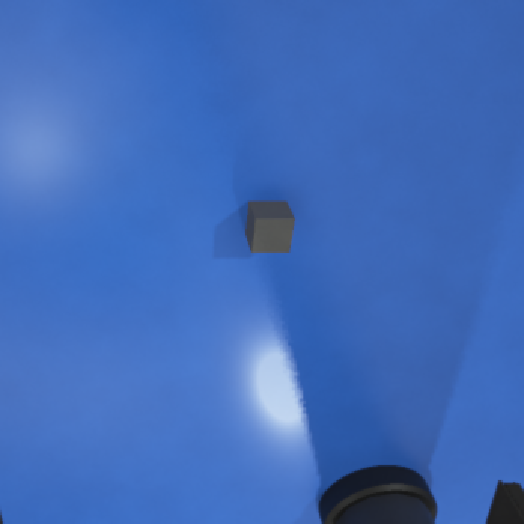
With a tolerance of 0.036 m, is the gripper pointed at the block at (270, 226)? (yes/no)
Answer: no
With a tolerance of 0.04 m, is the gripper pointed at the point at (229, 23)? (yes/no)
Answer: no
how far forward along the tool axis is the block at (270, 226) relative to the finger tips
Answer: 20.6 cm
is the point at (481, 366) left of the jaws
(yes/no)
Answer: no
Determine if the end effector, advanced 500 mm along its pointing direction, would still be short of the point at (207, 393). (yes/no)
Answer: no
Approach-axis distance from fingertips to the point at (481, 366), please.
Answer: 24.8 cm
